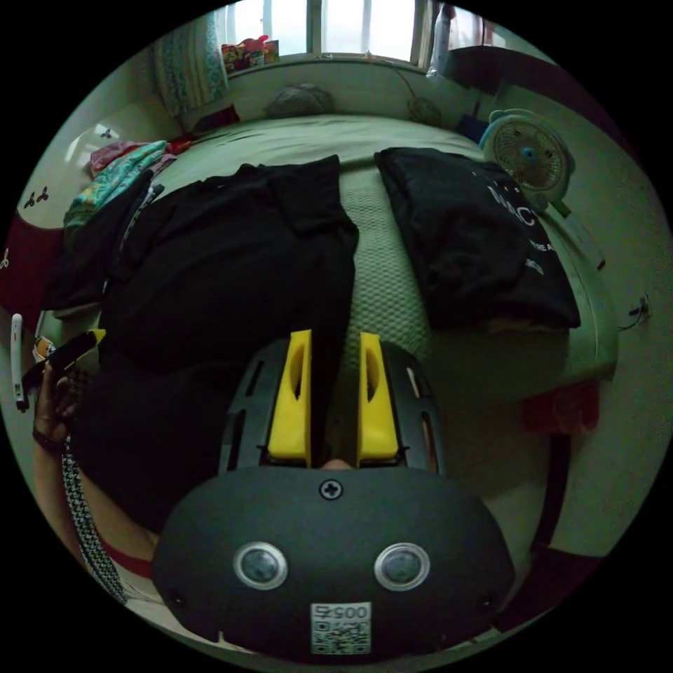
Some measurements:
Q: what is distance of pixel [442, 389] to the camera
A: 212 mm
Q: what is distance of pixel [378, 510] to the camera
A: 40 mm
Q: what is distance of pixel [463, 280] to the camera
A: 150 mm
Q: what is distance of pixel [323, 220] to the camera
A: 234 mm
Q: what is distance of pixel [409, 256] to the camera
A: 205 mm
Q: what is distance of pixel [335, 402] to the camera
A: 206 mm
